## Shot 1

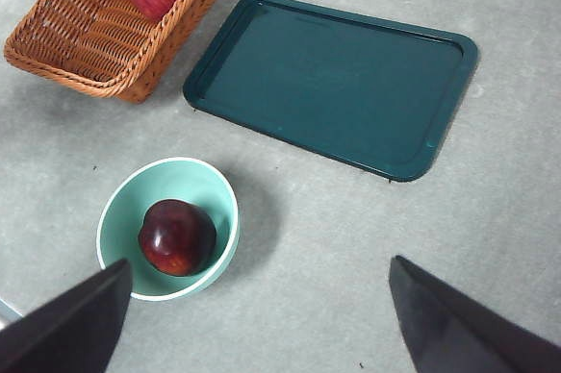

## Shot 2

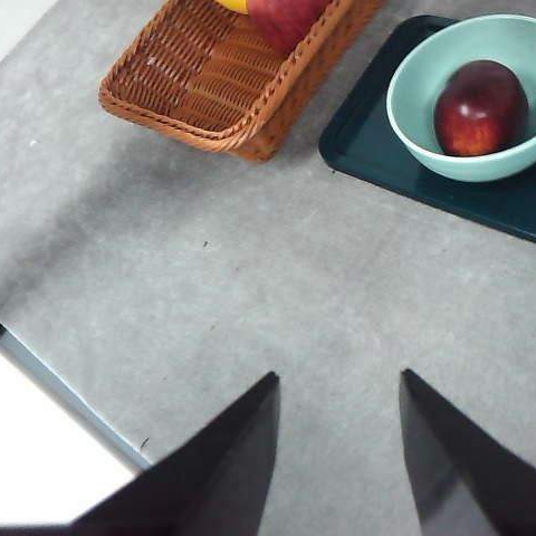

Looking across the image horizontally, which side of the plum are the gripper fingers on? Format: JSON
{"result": "left"}
